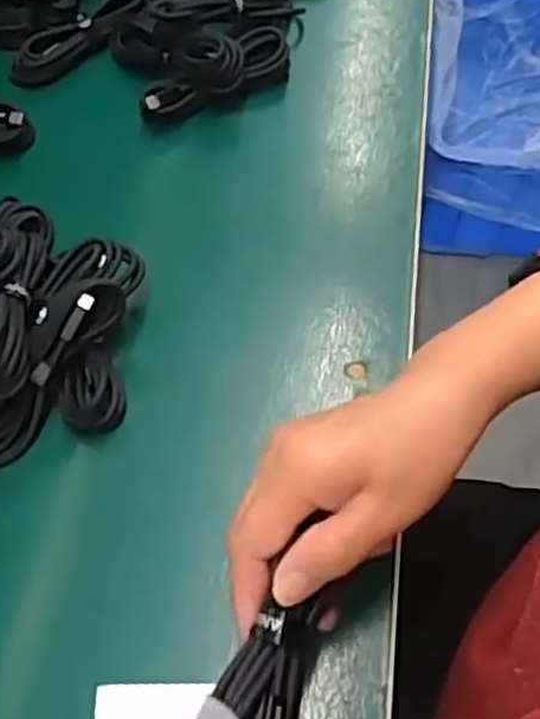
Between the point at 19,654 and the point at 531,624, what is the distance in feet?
0.799

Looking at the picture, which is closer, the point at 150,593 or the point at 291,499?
the point at 291,499

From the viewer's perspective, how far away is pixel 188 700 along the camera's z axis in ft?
1.164

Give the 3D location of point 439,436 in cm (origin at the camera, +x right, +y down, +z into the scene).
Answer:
(6.9, 3.1, 32.7)

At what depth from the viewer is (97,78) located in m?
0.567

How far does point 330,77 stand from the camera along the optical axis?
56.5cm

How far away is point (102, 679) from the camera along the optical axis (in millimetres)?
382

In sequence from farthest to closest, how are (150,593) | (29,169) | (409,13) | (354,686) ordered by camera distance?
(409,13) → (29,169) → (150,593) → (354,686)

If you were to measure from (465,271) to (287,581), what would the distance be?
1.169 metres

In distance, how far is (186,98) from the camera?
1.764ft

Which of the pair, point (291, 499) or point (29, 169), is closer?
point (291, 499)

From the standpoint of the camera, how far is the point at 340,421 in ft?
1.071

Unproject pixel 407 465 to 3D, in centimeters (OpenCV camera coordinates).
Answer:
(5.5, 4.2, 32.1)

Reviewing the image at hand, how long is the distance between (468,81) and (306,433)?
153.1cm

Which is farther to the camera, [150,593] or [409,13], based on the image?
[409,13]

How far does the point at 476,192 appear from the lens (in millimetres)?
1290

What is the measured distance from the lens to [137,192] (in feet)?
1.747

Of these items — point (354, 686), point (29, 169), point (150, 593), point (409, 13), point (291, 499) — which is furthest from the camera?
point (409, 13)

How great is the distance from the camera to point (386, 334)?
448mm

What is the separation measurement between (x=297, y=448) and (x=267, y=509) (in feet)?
0.091

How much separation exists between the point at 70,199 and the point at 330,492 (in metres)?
0.306

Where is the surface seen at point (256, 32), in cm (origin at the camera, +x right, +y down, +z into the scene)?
(-1.0, -22.7, 54.5)

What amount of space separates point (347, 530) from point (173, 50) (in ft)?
1.185
